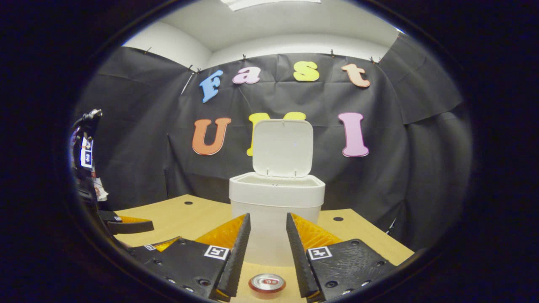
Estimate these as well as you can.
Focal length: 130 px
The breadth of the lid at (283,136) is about 0.19 metres.
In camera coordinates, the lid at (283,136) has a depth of 0.41 metres.
